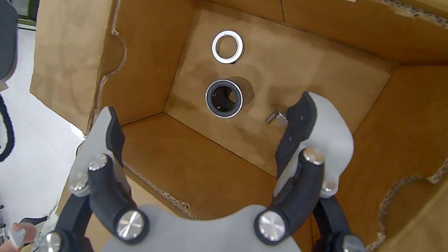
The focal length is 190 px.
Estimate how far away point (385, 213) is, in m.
0.12
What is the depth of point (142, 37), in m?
0.23
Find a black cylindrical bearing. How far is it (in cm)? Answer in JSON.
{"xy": [224, 99], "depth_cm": 27.4}
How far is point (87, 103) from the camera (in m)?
0.22
